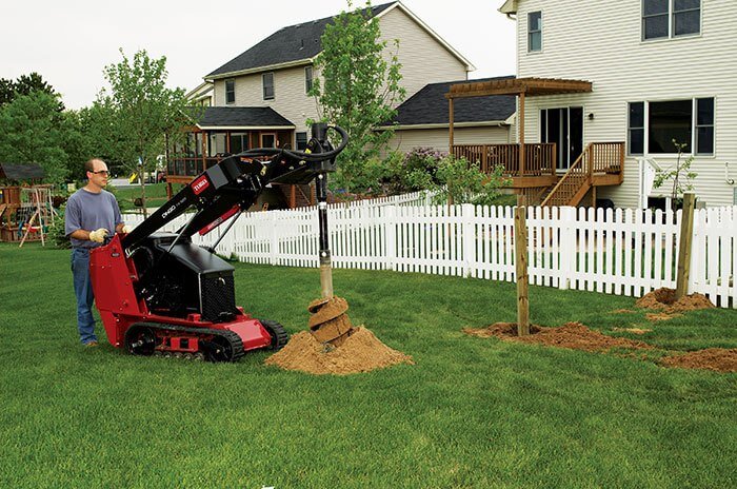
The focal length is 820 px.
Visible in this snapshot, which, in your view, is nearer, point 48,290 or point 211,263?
point 211,263

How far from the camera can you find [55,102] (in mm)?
49250

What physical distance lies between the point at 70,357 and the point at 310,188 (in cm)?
2773

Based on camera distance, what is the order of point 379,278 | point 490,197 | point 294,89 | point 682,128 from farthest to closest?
point 294,89 → point 682,128 → point 490,197 → point 379,278

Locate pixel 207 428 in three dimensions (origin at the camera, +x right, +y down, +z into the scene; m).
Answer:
(-1.23, 1.40, 6.23)

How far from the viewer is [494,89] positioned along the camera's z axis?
23188 millimetres

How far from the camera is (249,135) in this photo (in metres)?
40.7

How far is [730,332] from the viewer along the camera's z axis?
957cm

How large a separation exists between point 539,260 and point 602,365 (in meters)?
5.50

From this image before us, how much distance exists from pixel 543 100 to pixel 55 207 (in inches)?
878

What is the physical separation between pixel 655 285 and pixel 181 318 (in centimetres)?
700

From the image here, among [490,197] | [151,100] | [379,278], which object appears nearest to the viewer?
[379,278]

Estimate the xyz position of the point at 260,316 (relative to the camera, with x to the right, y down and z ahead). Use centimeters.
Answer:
(-149, 100, 1128)

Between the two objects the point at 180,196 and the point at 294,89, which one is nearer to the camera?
the point at 180,196

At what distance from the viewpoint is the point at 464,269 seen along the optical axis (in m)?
14.5

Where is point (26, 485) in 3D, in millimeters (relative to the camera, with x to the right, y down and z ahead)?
(-2196, 1546, 5246)

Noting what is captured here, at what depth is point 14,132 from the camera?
46.3 metres

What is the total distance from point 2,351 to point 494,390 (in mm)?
5776

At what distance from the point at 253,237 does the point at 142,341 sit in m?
9.92

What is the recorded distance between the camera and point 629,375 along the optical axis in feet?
25.0

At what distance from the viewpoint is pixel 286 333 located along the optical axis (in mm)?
9227

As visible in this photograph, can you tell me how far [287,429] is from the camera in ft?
20.2

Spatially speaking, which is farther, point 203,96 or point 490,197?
point 203,96
